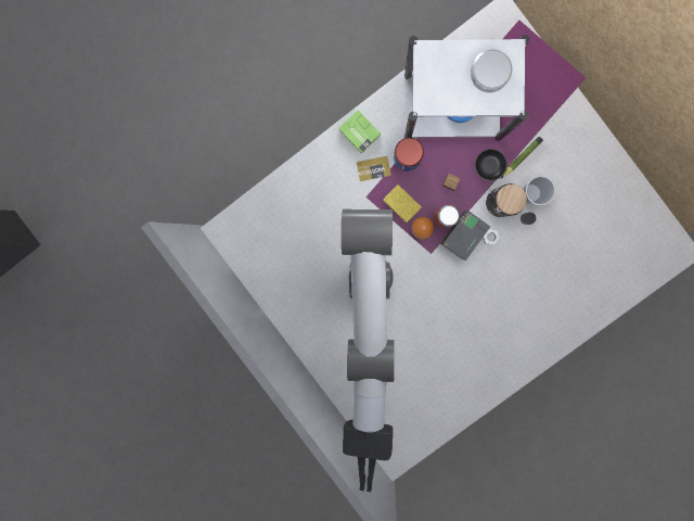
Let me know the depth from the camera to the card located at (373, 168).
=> Somewhere near 1.57 m.
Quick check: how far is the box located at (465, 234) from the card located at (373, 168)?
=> Best guess: 0.31 m.
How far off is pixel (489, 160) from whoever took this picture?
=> Looks like 1.54 m.
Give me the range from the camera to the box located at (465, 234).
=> I'd say 1.49 m.
